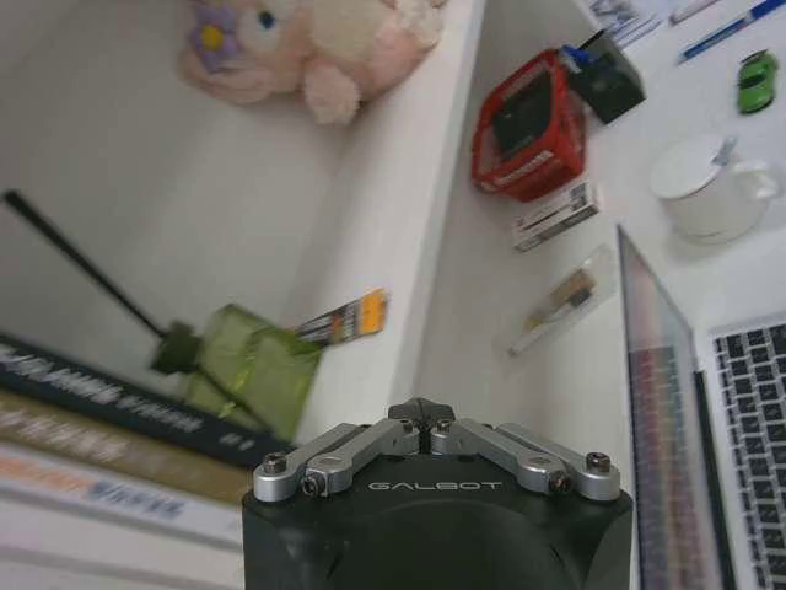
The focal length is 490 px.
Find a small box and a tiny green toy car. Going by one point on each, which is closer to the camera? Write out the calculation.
Small box: pixel (549, 215), depth ≈ 77.7 cm
Tiny green toy car: pixel (757, 73), depth ≈ 59.1 cm
Depths: 59.1 < 77.7
Closer to the camera: tiny green toy car
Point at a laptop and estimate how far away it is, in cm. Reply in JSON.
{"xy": [708, 411], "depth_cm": 46.7}
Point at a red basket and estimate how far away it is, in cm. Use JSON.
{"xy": [553, 160], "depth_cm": 76.1}
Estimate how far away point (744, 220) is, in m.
0.519
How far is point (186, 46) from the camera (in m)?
0.550
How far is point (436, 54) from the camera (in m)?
0.551
